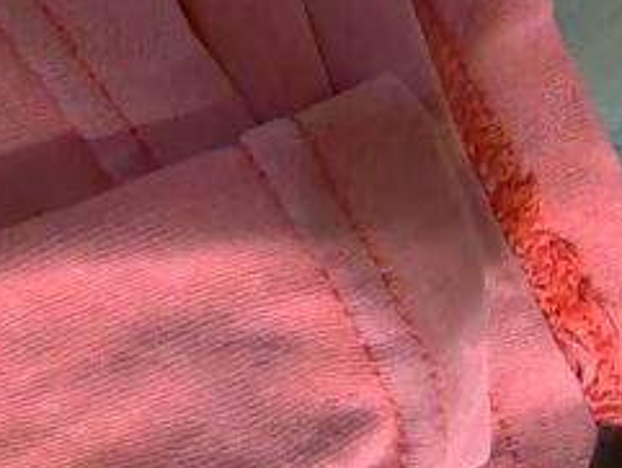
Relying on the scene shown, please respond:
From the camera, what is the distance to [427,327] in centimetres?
11.3

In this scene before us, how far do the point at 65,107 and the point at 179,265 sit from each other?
2.4cm

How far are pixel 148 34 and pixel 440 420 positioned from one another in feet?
0.217

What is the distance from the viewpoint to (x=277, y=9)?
0.322 ft

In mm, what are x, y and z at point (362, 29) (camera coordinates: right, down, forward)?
(6, -25, 100)

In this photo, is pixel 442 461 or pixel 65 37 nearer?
pixel 65 37

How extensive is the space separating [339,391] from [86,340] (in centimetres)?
3.5

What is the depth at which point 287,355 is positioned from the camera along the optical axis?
11.3cm

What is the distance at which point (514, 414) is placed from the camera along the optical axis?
0.423 ft

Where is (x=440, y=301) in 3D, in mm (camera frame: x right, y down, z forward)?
(17, 9, 112)

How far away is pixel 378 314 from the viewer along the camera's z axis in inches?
4.40

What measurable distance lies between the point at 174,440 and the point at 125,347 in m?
0.017

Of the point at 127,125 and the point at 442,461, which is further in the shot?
the point at 442,461

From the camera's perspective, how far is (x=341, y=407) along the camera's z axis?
4.64 inches

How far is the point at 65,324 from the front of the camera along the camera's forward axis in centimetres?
10.7

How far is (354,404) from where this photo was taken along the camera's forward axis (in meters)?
0.118

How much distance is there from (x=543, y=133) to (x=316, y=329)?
0.128 feet

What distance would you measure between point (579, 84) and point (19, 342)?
0.079 metres

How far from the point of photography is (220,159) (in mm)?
102

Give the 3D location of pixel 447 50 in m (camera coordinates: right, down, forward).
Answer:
(0.017, -0.023, 0.103)
